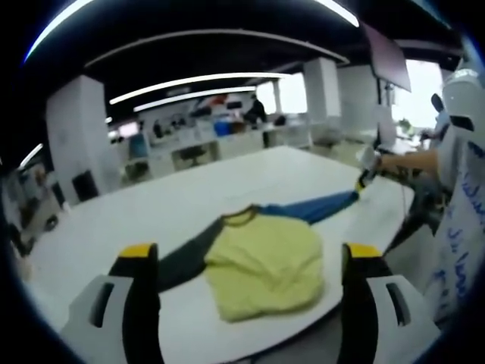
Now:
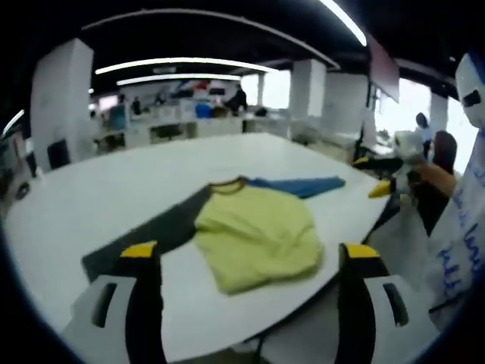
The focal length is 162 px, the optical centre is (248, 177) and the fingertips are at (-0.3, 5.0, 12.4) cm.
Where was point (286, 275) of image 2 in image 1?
[281, 309]
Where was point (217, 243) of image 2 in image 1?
[223, 276]
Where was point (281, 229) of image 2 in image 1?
[284, 262]
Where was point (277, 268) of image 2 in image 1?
[275, 302]
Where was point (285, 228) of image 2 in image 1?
[288, 261]
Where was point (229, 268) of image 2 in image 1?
[231, 300]
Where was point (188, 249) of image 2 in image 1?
[197, 282]
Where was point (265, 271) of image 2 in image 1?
[261, 305]
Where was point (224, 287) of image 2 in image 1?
[225, 316]
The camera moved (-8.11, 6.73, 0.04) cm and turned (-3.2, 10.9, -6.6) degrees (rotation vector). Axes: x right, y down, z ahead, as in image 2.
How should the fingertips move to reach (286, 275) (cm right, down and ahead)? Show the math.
Same point in image 1: (281, 309)
Lens distortion: noticeable, but triangulation still works here
With the camera's turn undone = (281, 309) rotated by (3.2, -10.9, 6.6) degrees = (235, 294)
Shift in x = 235 − 286 = -51 px
Pixels from centre = 235 − 248 = -13 px
Depth = (focal length × move right − pixels from centre × move ahead) / shift = (162 × (-8.11) − (-13) × 0.04) / (-51) = (-1313.82 − (-0.52)) / (-51) = -1313.3 / (-51) = 25.8 cm
Right of the camera ≈ 7.0 cm
Down from the camera ≈ 18.4 cm
Offset = (right, down, depth) − fingertips = (7.0, 18.4, 25.8) − (-0.3, 5.0, 12.4) = (7.3, 13.4, 13.4) cm
Between the fingers? no
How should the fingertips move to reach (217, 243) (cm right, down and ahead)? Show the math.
Same point in image 1: (223, 276)
Lens distortion: too large to triangulate
Depth ≈ 32.6 cm
Right of the camera ≈ -6.8 cm
Down from the camera ≈ 14.1 cm
Offset = (right, down, depth) − fingertips = (-6.8, 14.1, 32.6) − (-0.3, 5.0, 12.4) = (-6.5, 9.1, 20.2) cm
Between the fingers? no
